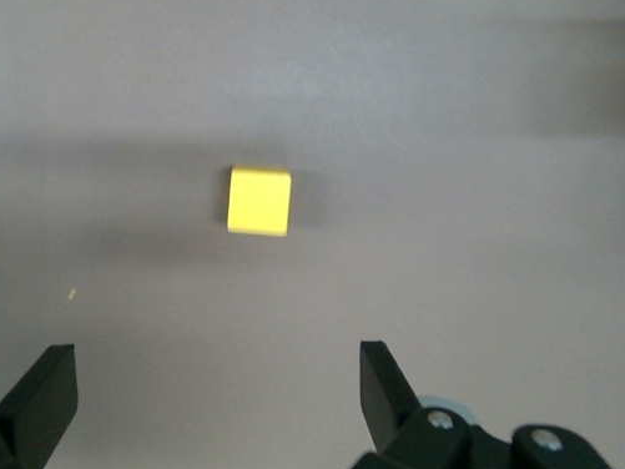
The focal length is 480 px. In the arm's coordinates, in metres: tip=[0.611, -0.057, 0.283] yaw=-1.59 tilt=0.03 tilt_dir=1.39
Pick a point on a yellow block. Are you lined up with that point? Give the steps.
Yellow block: at (260, 203)
Going straight down, the gripper lands at: (242, 214)
Gap right in the picture ~ 0.015 m
Gap up in the picture ~ 0.008 m
Picture right, in the arm's axes = (cos(yaw), sin(yaw)) = (cos(-1.59), sin(-1.59)) = (-0.019, -1.000)
Picture up, in the arm's axes = (-sin(yaw), cos(yaw)) = (1.000, -0.019)
Move = gap right * picture right + gap up * picture up = 0.015 * (-0.019, -1.000) + 0.008 * (1.000, -0.019) = (0.008, -0.015) m
New position = tip + move = (0.611, -0.057) + (0.008, -0.015) = (0.619, -0.072) m
Distance to move = sqrt(0.008**2 + (-0.015)**2) = 0.017 m
Lined up (within 0.02 m)? 0.017 < 0.02, so yes
